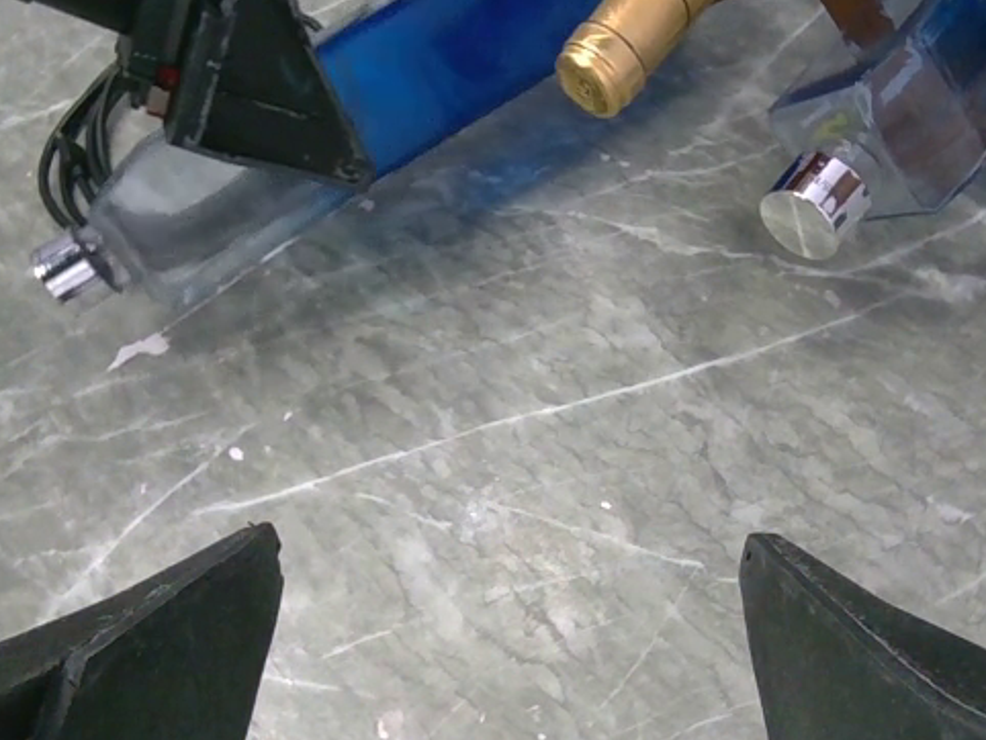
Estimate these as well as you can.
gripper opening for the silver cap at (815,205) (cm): 3.1
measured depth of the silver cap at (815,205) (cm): 31.2
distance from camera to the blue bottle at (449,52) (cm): 37.8
